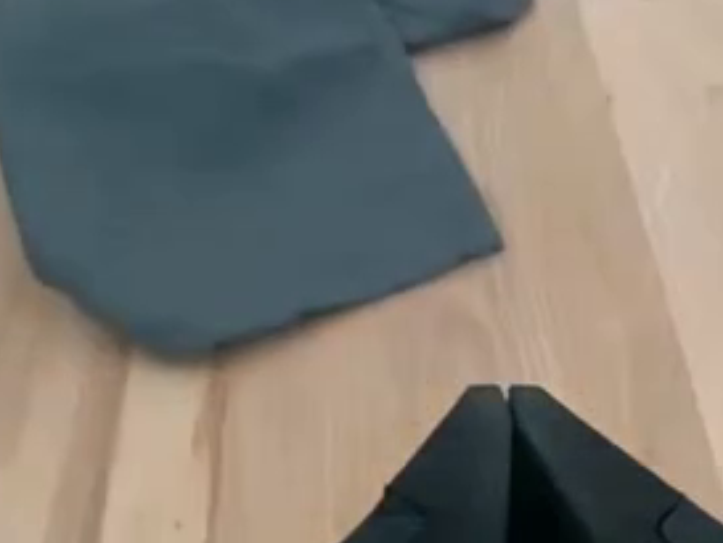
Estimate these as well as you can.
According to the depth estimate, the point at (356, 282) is 15.2 inches from the camera.
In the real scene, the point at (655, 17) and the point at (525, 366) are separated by 9.0 inches, point to point.
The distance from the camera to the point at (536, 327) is 13.8 inches.
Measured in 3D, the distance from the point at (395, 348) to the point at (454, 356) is 1.0 inches.
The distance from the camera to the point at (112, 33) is 17.3 inches.
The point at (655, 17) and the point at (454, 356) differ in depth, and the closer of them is the point at (454, 356).
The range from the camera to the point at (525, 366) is 13.4 inches.
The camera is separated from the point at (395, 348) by 14.3 inches.
